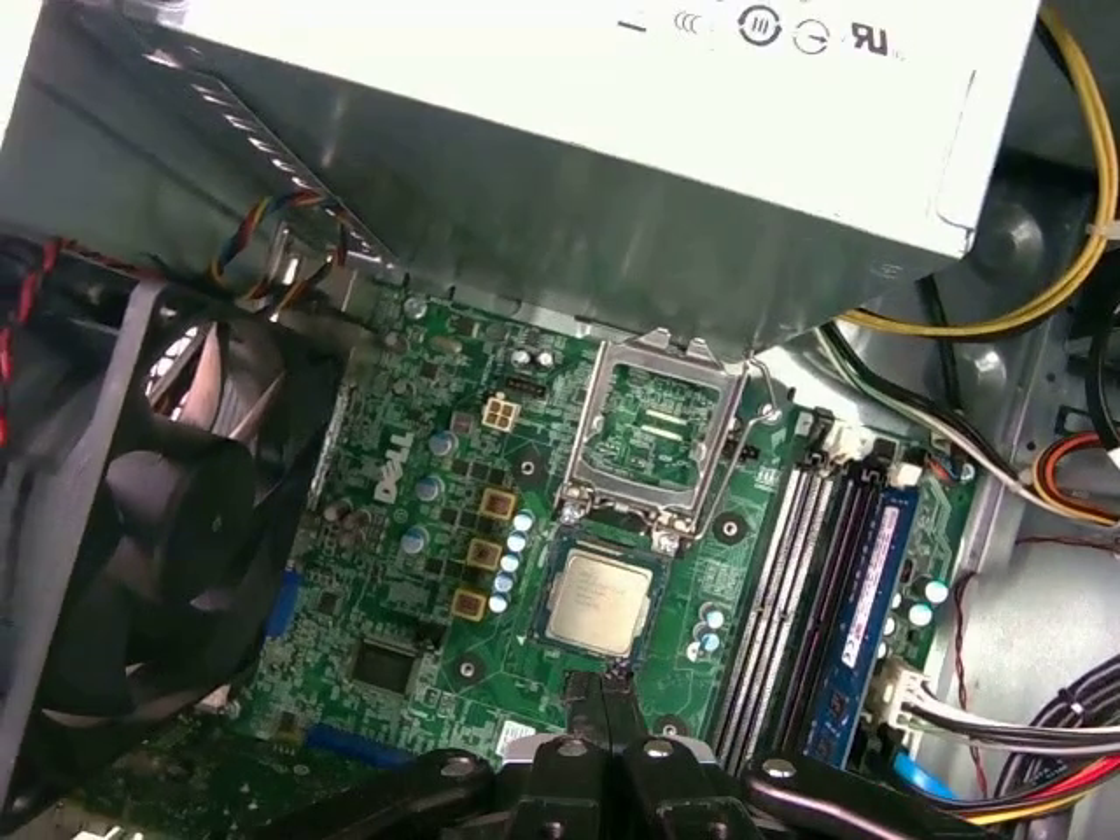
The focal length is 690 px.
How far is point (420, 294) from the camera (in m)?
0.251
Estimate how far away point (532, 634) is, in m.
0.243
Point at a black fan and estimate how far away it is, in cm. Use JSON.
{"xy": [158, 508], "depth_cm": 13.5}
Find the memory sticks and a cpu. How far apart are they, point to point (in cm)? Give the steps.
Memory sticks: at (867, 576), depth ≈ 22.7 cm
Cpu: at (599, 597), depth ≈ 24.1 cm
Gap in the image plane ≈ 8.8 cm
Depth gap = 24.1 - 22.7 = 1.4 cm
Total distance = √(gap in the image plane² + depth gap²) = √(8.8² + 1.4²) = 8.9 cm
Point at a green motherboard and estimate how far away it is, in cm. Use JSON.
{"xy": [420, 576], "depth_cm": 24.8}
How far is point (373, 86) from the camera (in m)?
0.109
